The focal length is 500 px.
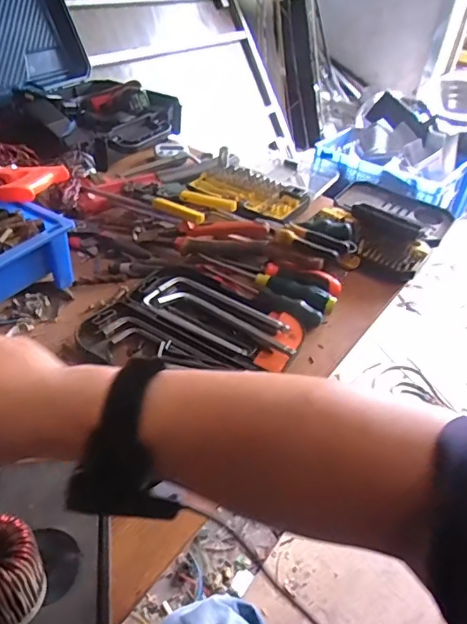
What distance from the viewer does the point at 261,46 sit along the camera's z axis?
2.47m

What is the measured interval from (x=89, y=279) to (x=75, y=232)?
110mm

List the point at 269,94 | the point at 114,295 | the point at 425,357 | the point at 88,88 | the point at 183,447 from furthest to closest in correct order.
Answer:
1. the point at 269,94
2. the point at 425,357
3. the point at 88,88
4. the point at 114,295
5. the point at 183,447

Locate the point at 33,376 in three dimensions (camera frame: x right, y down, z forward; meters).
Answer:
(-0.115, 0.037, 0.282)

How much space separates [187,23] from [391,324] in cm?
159.4

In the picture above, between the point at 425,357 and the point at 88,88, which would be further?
the point at 425,357

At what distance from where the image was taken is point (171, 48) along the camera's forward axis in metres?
2.19

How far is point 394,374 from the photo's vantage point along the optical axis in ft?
5.18

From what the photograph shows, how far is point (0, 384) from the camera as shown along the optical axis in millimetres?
278

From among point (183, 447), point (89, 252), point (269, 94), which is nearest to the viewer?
point (183, 447)

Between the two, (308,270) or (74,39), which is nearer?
(308,270)

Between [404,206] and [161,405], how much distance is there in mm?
719

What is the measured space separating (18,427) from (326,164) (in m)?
2.16

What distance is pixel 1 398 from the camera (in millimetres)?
273

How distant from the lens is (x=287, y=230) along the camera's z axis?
70.6cm

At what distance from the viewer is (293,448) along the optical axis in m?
0.25

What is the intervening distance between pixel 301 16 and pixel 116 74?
3.970ft

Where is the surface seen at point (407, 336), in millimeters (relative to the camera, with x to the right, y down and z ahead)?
(588, 85, 1718)

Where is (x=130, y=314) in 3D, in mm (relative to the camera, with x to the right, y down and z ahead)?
(-121, 3, 585)

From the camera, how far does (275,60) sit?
2568mm

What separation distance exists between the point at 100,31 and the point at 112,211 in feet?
4.09

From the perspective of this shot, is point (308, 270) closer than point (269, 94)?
Yes

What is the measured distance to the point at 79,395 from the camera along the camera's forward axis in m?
0.28
